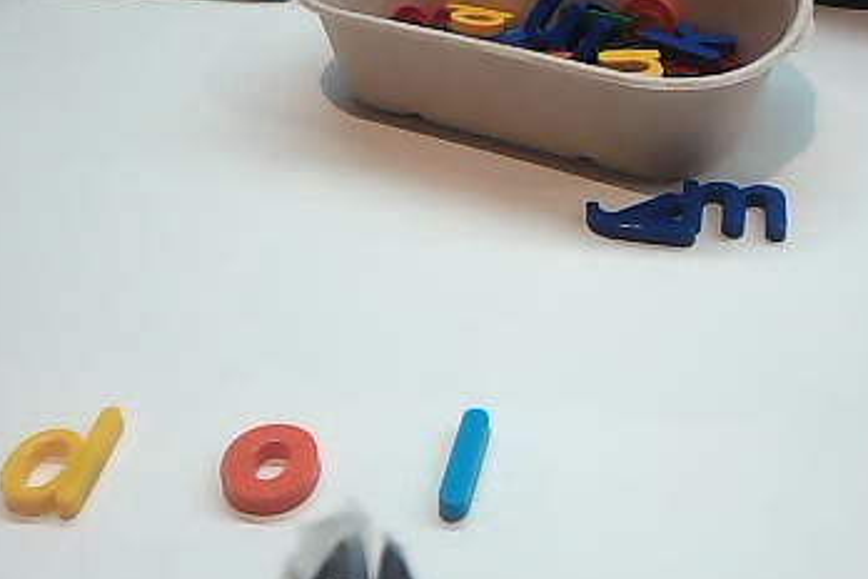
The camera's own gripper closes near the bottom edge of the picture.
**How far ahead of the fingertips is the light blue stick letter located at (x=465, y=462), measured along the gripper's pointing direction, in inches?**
5.3 in from the fingertips.

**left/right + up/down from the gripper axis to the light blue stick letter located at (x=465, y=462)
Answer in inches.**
Shift 0.2 in right and 5.3 in down.

